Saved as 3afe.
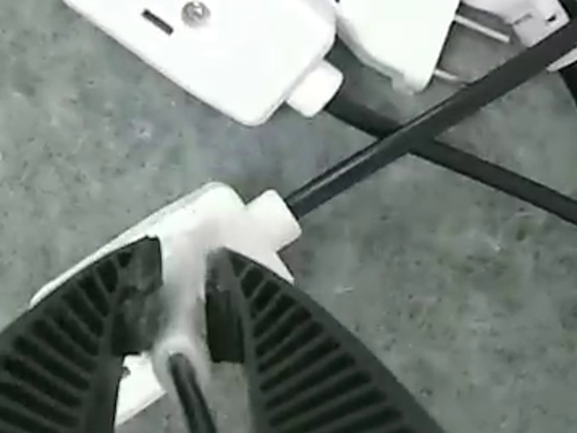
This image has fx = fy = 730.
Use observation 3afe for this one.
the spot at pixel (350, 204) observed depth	0.163 meters.
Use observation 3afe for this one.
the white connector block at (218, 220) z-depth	0.145 meters.
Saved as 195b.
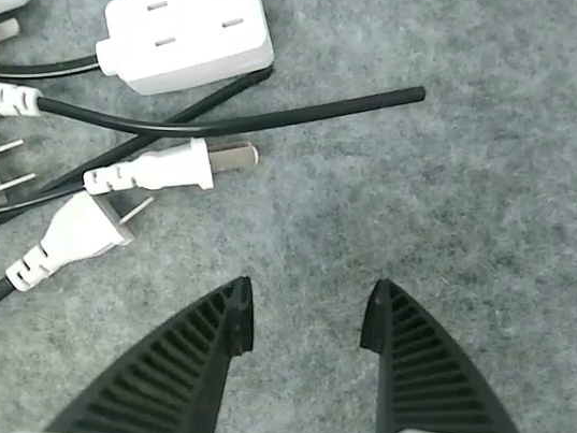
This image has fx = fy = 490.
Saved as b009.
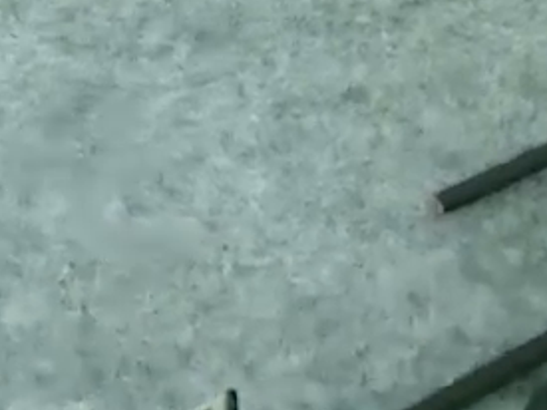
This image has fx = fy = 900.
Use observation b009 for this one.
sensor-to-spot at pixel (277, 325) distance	0.166 meters.
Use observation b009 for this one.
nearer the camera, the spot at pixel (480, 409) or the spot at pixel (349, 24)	The spot at pixel (480, 409).
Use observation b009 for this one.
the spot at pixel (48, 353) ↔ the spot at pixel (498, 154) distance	0.093 meters.
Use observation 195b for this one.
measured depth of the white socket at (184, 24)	0.149 meters.
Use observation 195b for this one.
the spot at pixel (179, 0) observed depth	0.149 meters.
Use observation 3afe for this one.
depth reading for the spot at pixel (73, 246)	0.154 meters.
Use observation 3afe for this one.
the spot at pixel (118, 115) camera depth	0.151 meters.
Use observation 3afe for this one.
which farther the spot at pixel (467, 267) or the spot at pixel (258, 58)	The spot at pixel (467, 267).
